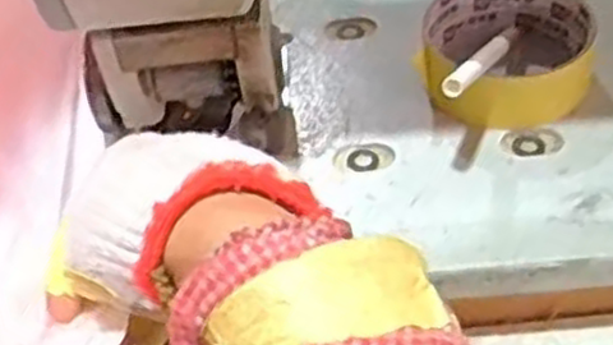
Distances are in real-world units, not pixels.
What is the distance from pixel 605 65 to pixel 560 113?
10.2 cm

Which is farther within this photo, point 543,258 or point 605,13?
point 605,13

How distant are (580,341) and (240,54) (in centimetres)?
19.2

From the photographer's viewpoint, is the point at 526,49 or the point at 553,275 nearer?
the point at 553,275

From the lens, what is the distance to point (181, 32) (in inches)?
14.50

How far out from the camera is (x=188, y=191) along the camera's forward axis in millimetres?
270

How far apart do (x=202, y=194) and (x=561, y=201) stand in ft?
0.58

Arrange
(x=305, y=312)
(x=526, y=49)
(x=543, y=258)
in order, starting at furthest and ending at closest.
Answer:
(x=526, y=49) → (x=543, y=258) → (x=305, y=312)

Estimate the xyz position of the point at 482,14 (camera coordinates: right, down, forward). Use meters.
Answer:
(0.090, -0.081, 0.468)

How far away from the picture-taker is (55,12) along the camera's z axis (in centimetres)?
35.5

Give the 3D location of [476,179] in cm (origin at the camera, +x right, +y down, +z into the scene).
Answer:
(7.4, 0.3, 39.7)

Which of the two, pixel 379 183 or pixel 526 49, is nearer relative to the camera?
pixel 379 183

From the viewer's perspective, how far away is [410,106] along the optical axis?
1.440 feet

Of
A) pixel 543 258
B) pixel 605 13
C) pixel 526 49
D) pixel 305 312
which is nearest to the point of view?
pixel 305 312

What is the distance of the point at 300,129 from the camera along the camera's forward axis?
433mm

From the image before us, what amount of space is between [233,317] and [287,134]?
19.7 centimetres

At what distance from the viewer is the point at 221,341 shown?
0.794 feet

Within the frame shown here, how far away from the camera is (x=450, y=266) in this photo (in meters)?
0.37

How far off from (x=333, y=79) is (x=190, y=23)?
0.11m

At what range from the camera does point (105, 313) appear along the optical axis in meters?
0.34

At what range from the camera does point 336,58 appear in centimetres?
47.1

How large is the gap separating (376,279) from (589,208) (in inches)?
6.70

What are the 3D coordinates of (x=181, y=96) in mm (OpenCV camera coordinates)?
(-58, -36, 426)
